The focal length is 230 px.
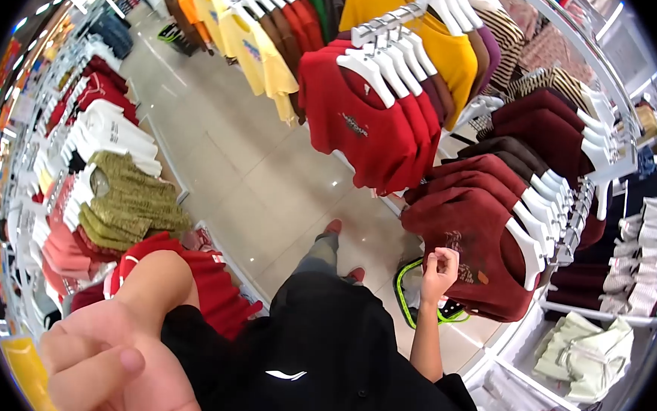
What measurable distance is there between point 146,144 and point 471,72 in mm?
1621

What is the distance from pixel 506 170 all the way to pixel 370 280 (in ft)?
3.80

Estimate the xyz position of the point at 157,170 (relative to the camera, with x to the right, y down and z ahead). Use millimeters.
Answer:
(-1012, -205, 1091)

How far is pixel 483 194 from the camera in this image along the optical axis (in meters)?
0.46

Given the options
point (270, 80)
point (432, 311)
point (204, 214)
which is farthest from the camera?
point (204, 214)

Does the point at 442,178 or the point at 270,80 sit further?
the point at 270,80

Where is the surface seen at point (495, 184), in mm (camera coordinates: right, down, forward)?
(379, -48, 427)

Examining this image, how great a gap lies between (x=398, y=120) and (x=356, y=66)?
0.500 feet

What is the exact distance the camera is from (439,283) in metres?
0.42

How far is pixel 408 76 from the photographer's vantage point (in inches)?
18.15

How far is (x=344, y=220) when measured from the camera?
1.59 m

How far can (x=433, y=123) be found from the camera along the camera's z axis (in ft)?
1.63

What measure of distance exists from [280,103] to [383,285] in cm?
117.9

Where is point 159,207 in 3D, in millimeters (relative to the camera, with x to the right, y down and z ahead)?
(-814, 9, 908)

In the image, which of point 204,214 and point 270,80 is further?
point 204,214

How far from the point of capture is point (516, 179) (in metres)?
0.40

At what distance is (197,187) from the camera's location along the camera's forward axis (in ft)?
5.72

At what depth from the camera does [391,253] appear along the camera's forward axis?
1471 millimetres

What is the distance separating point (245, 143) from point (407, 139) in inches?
55.95

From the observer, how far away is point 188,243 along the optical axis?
1399 millimetres

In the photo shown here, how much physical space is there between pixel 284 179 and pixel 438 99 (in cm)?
127.2

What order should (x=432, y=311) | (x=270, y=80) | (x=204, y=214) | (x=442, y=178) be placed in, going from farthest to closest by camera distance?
(x=204, y=214) > (x=270, y=80) > (x=442, y=178) > (x=432, y=311)
